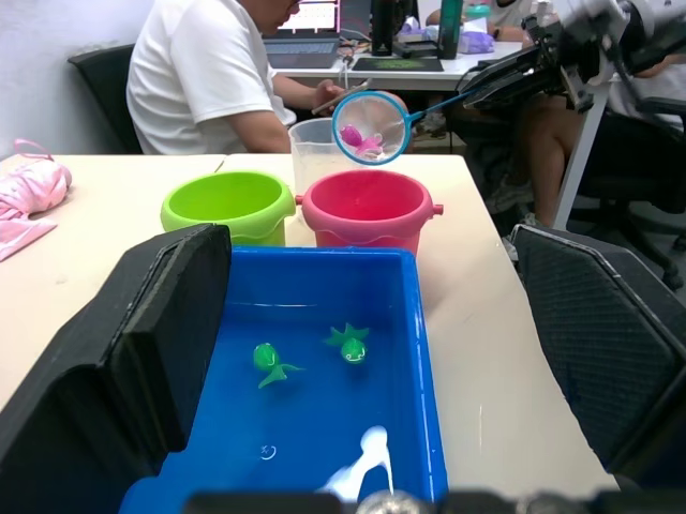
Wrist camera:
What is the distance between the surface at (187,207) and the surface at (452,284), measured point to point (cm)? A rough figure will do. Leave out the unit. 27
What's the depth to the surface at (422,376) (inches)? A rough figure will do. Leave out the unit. 9
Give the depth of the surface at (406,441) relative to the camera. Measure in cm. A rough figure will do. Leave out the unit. 23
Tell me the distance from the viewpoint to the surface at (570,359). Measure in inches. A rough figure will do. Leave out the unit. 3
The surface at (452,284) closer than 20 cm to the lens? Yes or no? No
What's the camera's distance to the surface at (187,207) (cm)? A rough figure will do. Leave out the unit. 40
